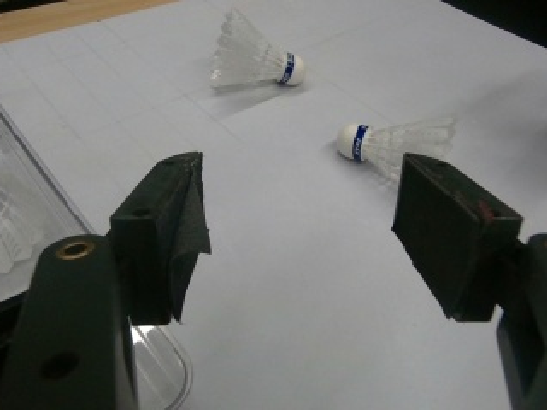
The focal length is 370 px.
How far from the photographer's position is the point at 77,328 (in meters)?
0.059

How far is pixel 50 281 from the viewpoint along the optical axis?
6.7 centimetres

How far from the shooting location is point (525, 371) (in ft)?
0.226

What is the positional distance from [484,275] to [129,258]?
0.079 m

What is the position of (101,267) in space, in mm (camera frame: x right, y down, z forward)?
(-32, 12, 70)

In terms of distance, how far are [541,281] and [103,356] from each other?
77mm

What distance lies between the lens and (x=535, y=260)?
0.072 meters

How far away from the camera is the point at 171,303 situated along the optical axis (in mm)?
84

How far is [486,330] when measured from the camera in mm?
325

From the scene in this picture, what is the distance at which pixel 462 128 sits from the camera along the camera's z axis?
20.09 inches

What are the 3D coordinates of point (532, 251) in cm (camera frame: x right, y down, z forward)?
(5.3, 1.0, 7.4)

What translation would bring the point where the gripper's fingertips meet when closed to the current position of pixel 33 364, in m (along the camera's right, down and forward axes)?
(-0.041, 0.027, -0.055)

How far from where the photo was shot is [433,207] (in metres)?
0.095

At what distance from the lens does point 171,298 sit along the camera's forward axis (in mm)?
83

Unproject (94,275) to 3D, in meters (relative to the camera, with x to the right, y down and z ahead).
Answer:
(-0.033, 0.013, 0.068)
